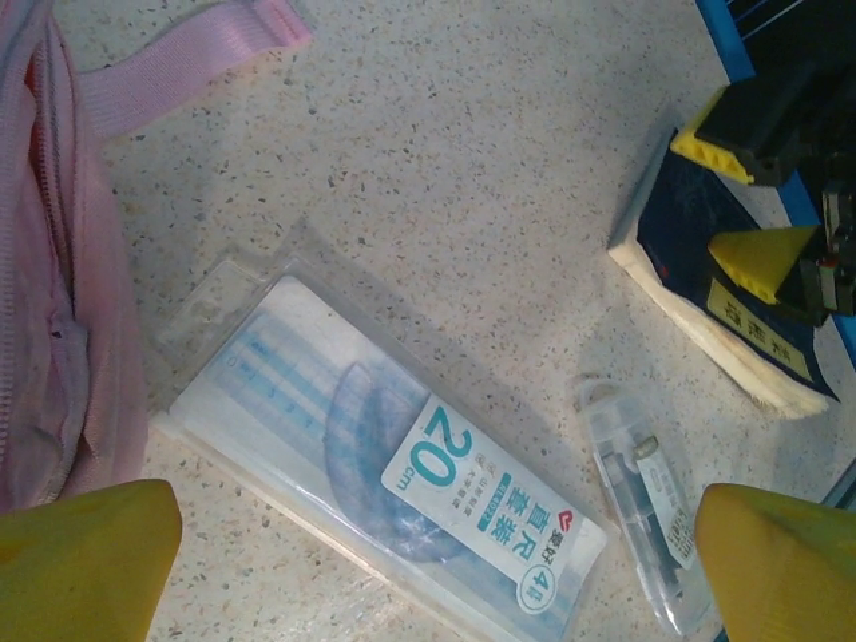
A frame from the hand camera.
The forward distance from the fingertips along the gripper's pointing direction to the strap near column 202, row 47 is 19.2 cm.
The side offset from the fingertips to the strap near column 202, row 47 works out to 10.6 cm left.
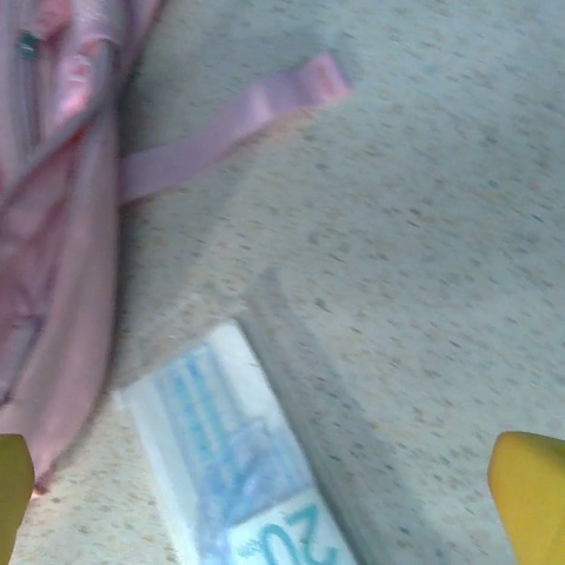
The forward distance from the fingertips along the gripper's pointing direction to the loose strap near column 226, row 119 is 19.7 cm.
The side offset from the fingertips to the loose strap near column 226, row 119 works out to 1.6 cm left.
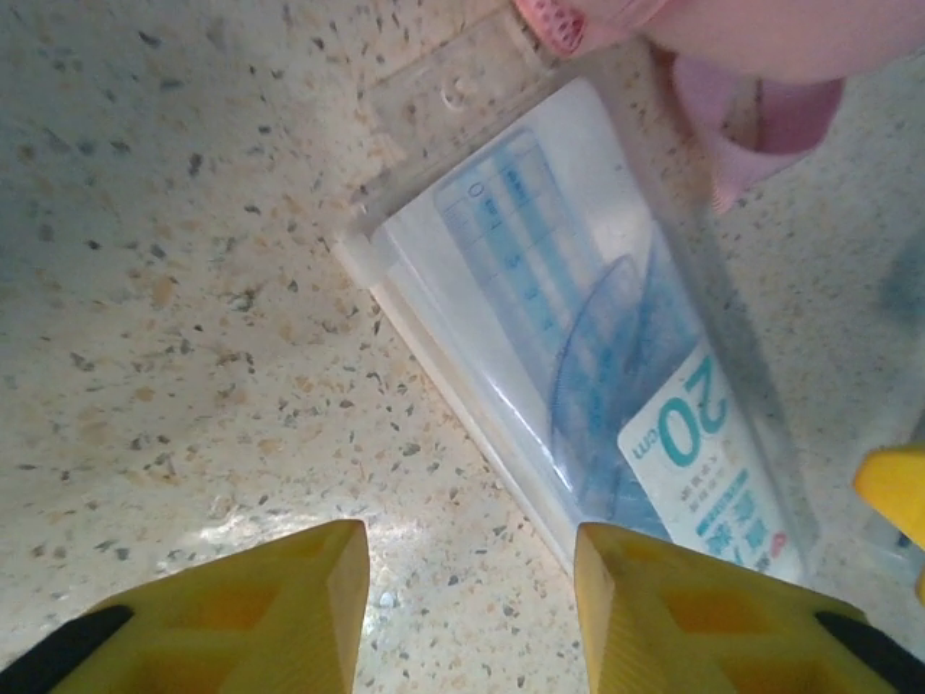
The forward distance from the fingertips along the gripper's pointing direction to the pink strap near column 752, row 101 is 13.7 cm.
The side offset from the fingertips to the pink strap near column 752, row 101 works out to 9.3 cm right.
